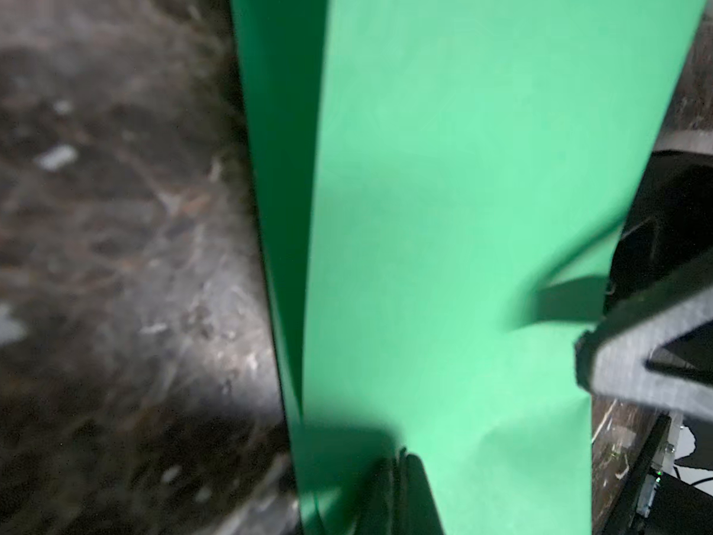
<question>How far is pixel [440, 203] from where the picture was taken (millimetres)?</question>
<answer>64 mm</answer>
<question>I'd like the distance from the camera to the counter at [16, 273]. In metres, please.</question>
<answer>0.045 m</answer>
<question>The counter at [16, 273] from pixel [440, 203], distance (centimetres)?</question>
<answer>5.4 cm</answer>
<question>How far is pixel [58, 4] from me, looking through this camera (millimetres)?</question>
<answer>41 mm</answer>
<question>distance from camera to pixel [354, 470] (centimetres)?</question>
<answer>8.3 cm</answer>
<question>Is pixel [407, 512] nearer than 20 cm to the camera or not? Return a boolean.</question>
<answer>true</answer>
